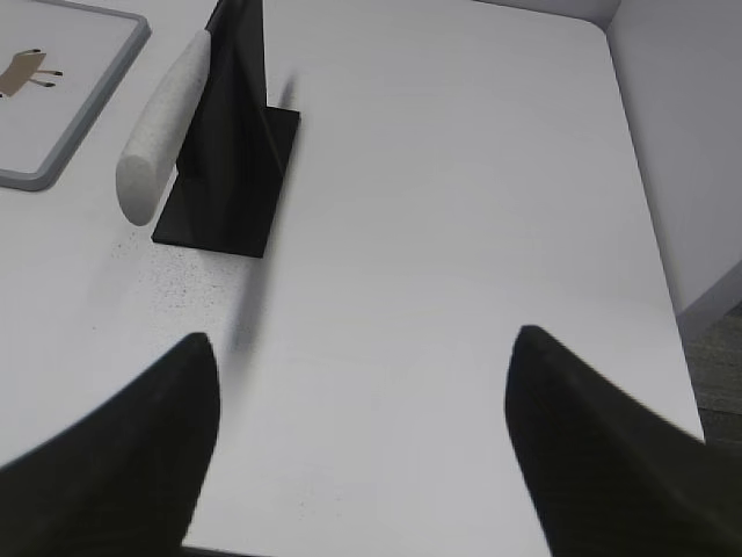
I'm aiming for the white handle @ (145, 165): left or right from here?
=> left
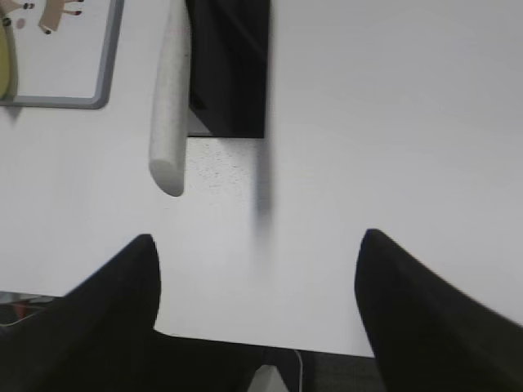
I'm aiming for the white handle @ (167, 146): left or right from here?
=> left
